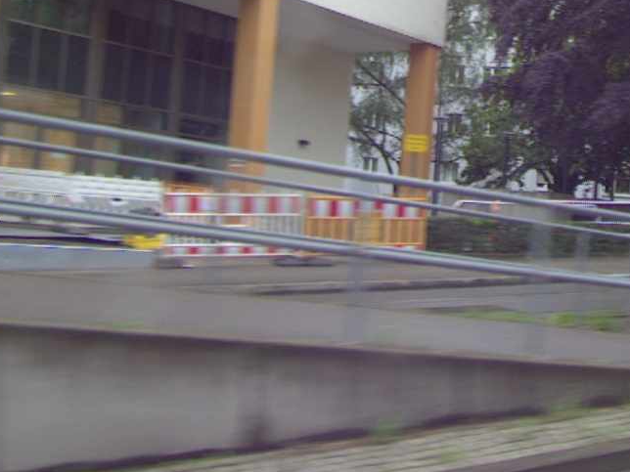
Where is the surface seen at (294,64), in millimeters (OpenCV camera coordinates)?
(-514, -4535, 26296)

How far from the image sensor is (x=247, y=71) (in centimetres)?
2101

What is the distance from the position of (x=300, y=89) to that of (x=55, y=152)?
6687 millimetres

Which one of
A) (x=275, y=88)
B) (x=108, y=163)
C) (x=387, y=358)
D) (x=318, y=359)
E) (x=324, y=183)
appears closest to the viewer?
(x=387, y=358)

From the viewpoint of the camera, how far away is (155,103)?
22.7m

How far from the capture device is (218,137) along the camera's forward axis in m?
25.1

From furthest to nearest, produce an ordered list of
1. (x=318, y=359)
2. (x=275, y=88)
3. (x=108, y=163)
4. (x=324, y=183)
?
(x=324, y=183) > (x=275, y=88) > (x=108, y=163) > (x=318, y=359)

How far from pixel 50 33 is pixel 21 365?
61.5 feet

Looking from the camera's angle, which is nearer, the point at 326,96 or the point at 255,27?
the point at 255,27

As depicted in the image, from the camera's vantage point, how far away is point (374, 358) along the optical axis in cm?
509

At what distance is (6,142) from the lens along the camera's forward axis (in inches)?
959

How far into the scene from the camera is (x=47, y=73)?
20.7 meters

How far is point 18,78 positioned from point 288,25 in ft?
21.6

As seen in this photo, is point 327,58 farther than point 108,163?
Yes

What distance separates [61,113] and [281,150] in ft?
21.2

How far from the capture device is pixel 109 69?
21.8 m

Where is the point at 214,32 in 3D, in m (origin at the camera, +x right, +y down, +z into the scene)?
(-2.61, -5.16, 25.49)

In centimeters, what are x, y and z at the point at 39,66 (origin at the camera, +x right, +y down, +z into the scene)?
(-565, -341, 2051)

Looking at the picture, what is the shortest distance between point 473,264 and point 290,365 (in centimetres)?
1129

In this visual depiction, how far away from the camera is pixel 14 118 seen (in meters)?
24.3

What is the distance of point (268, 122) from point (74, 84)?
602cm

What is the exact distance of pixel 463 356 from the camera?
7201mm

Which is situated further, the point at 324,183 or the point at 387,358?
the point at 324,183
